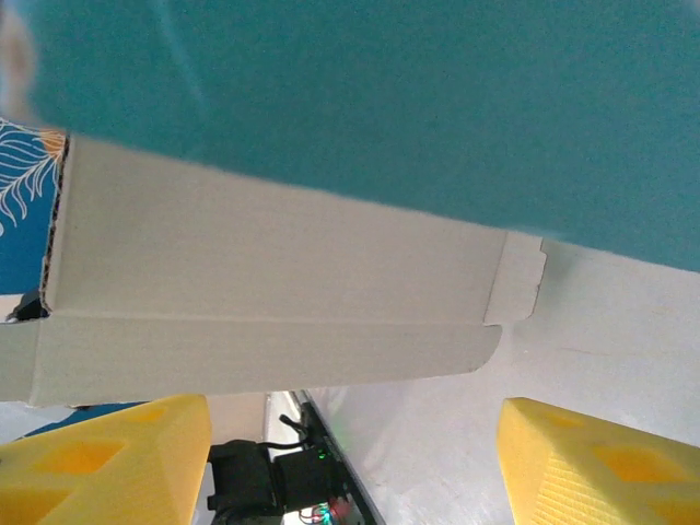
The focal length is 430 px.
Operator: Estimate depth: the surface at (97,248). (Unit: cm)
Robot: roughly 12.0 centimeters
Operator: Estimate how far from the lens the surface at (279,423) is. (Unit: cm)
Robot: roughly 73.4 centimeters
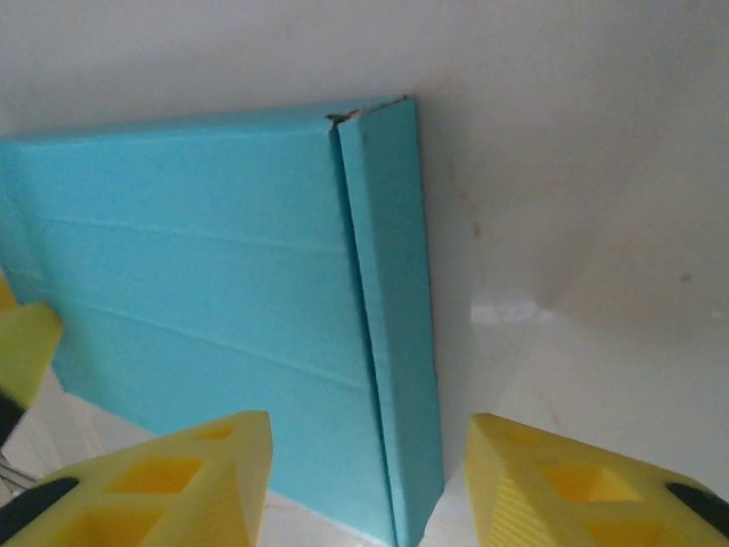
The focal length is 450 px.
Operator: Estimate depth: the surface at (548,68). (Unit: cm)
Robot: roughly 8.6 centimeters
Operator: Estimate how far from the lens the surface at (145,82) is. (Unit: cm)
Robot: roughly 14.5 centimeters
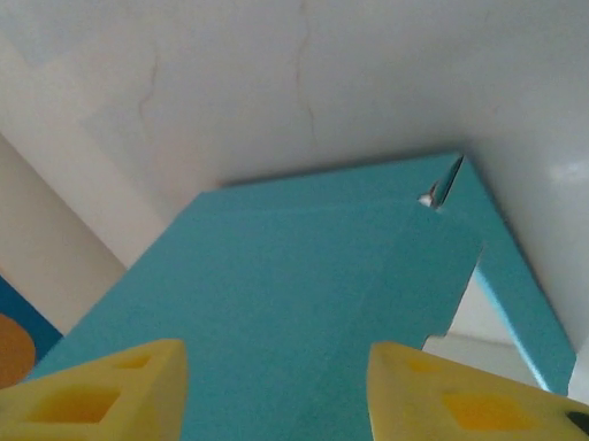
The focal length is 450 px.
Operator: Estimate depth: the surface at (571,113). (Unit: cm)
Robot: roughly 14.5 centimeters
Operator: Estimate how far from the lens the surface at (391,434) is. (Unit: cm)
Robot: roughly 8.1 centimeters
